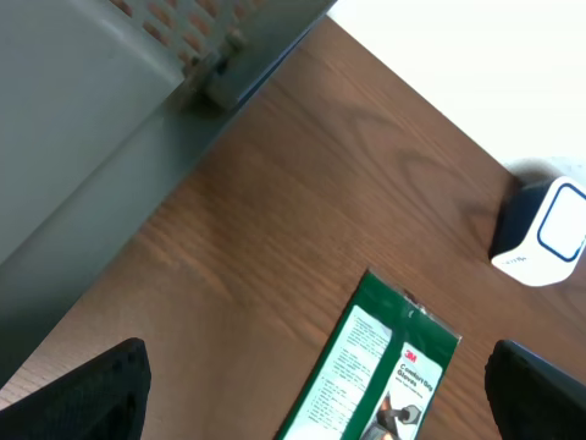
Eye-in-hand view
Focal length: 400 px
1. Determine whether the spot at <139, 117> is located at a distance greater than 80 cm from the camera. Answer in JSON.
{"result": false}
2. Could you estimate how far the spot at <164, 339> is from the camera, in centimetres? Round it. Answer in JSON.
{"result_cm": 35}
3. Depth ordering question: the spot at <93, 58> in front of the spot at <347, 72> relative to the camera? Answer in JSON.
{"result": true}
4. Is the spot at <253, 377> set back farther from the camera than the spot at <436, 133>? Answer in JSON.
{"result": false}
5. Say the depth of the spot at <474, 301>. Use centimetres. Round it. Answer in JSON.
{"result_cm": 48}
